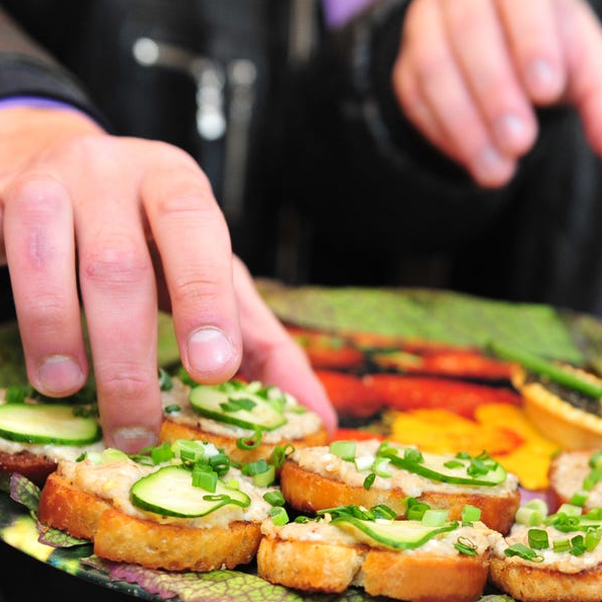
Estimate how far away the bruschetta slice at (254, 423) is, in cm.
54.8
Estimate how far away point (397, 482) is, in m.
0.524
